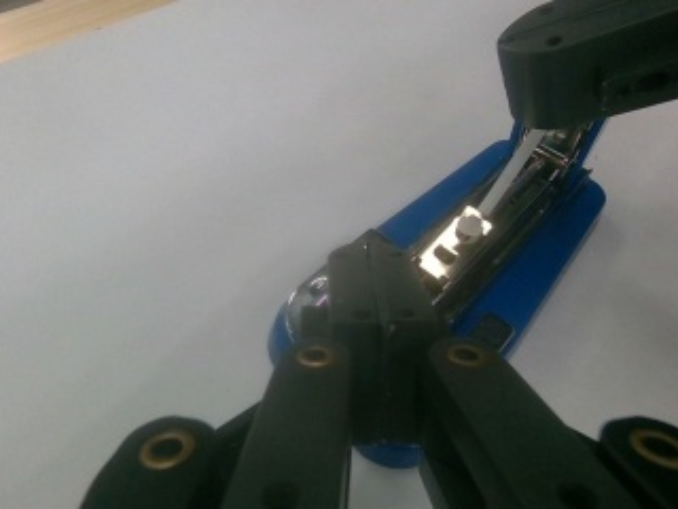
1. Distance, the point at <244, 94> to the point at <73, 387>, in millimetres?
149
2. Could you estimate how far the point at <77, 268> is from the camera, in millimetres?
150
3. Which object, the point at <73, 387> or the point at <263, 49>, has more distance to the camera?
point at <263, 49>
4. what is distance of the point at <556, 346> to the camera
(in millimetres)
146
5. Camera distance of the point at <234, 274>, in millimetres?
154
